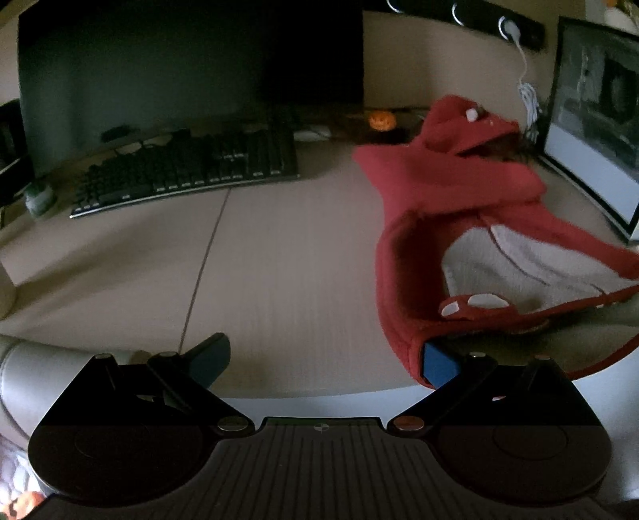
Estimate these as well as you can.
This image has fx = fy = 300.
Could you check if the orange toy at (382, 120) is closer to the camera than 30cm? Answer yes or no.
No
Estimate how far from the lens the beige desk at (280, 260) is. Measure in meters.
0.324
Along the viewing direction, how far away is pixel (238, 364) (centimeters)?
22.9
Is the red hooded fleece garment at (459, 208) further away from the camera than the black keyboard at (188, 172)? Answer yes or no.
No
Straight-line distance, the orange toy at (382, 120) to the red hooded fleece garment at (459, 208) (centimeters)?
31.9
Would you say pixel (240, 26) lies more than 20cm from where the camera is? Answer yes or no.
Yes
